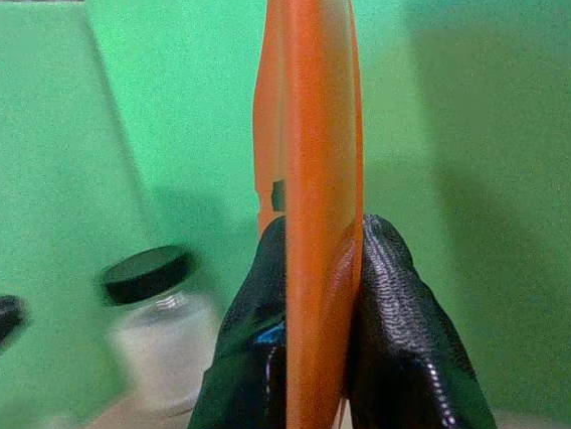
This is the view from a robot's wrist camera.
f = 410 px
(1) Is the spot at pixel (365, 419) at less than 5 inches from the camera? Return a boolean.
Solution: True
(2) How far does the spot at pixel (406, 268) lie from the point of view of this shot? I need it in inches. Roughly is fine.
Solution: 3 inches.
